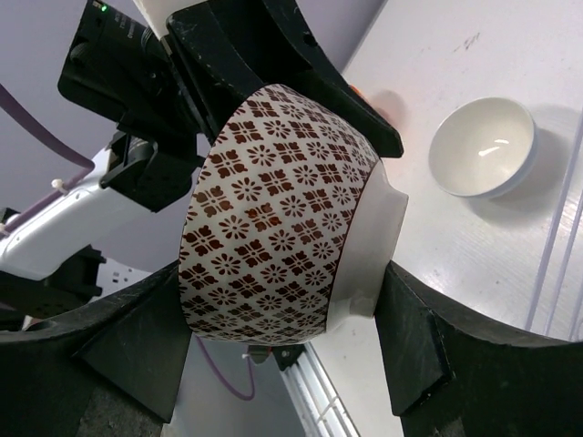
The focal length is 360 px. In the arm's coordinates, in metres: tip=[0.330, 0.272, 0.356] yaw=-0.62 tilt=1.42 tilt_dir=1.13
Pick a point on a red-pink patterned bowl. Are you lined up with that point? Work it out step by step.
Red-pink patterned bowl: pixel (296, 213)
Going straight down, the gripper lands at: (565, 335)
Gap right in the image ≈ 0.037 m (measured in the arm's xy plane; from this camera angle, the point appears left of the landing spot)
Gap up in the image ≈ 0.000 m
Image right, in the arm's axes = (cos(yaw), sin(yaw)) = (cos(-0.62), sin(-0.62)) = (0.814, -0.581)
Image up, in the arm's axes = (-sin(yaw), cos(yaw)) = (0.581, 0.814)
Move = gap right × image right + gap up × image up = 0.037 × (0.814, -0.581) + 0.000 × (0.581, 0.814) = (0.030, -0.021) m
Goal = tip + move = (0.330, 0.272) + (0.030, -0.021) = (0.360, 0.251) m
Length of the move = √(0.030² + (-0.021)²) = 0.037 m
Lined up (within 0.02 m)? 0.037 ≥ 0.02, so no
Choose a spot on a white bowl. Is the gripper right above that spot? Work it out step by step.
White bowl: pixel (483, 150)
Going straight down, the gripper lands at: (565, 335)
Gap right in the image ≈ -0.018 m
Gap up in the image ≈ 0.214 m
Image right, in the arm's axes = (cos(yaw), sin(yaw)) = (cos(-0.62), sin(-0.62)) = (0.814, -0.581)
Image up, in the arm's axes = (-sin(yaw), cos(yaw)) = (0.581, 0.814)
Move = gap right × image right + gap up × image up = -0.018 × (0.814, -0.581) + 0.214 × (0.581, 0.814) = (0.110, 0.185) m
Goal = tip + move = (0.330, 0.272) + (0.110, 0.185) = (0.440, 0.457) m
Length of the move = √(0.110² + 0.185²) = 0.215 m
Lined up (within 0.02 m)? 0.215 ≥ 0.02, so no
